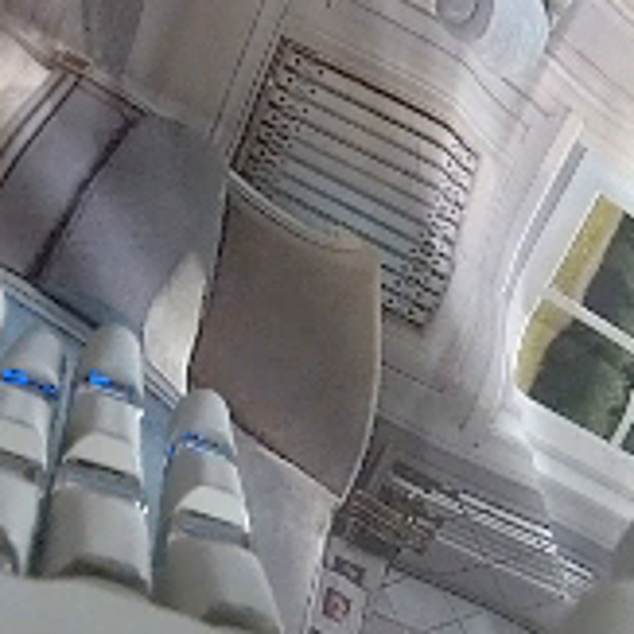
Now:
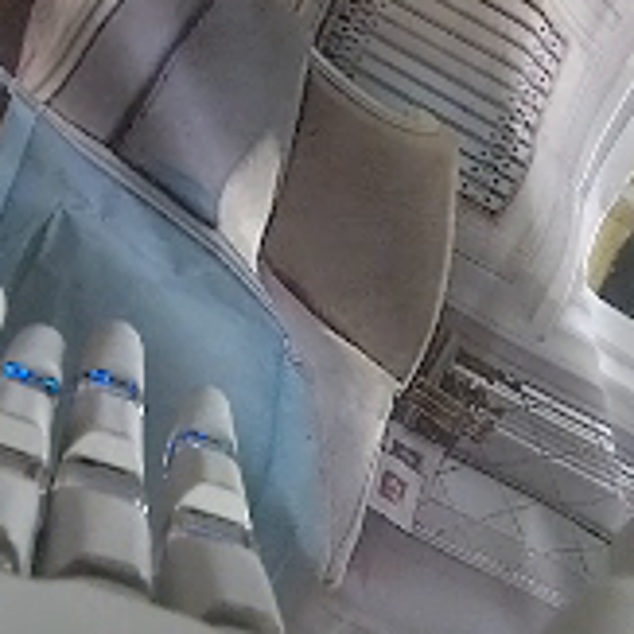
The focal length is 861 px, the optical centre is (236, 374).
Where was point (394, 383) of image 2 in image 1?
[332, 497]
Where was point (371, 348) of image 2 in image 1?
[307, 464]
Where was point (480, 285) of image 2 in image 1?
[411, 397]
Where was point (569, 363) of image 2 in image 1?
[504, 468]
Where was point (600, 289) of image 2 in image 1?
[531, 391]
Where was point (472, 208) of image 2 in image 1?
[397, 321]
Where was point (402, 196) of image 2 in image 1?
[328, 311]
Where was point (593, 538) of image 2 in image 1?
out of view
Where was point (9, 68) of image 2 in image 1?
out of view
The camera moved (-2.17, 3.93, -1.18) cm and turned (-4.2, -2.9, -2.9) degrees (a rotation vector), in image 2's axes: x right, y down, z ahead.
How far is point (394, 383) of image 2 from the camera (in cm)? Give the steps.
Match in image 1: (332, 497)
Lens distortion: small, but non-square pixels can throw off triangulation
Estimated depth ≈ 73.4 cm
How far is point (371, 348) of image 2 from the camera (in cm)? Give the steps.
Match in image 1: (307, 464)
Lens distortion: small, but non-square pixels can throw off triangulation
Estimated depth ≈ 72.9 cm
